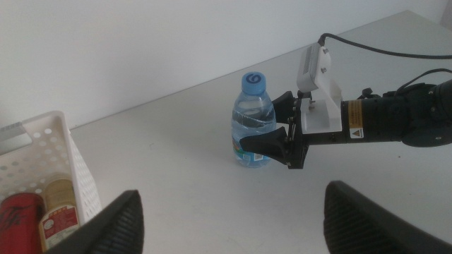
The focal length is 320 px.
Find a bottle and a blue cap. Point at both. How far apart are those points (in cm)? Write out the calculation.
Bottle: pixel (253, 121), depth ≈ 43.8 cm
Blue cap: pixel (253, 82), depth ≈ 41.4 cm
Offset in the image plane ≈ 5.0 cm
Depth offset = 43.8 − 41.4 = 2.4 cm
Straight-line distance = √(offset in the image plane² + depth offset²) = √(5.0² + 2.4²) = 5.5 cm
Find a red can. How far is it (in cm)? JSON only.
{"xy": [22, 207], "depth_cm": 42.7}
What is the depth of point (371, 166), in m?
0.503
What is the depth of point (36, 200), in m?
0.450
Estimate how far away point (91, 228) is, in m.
0.089
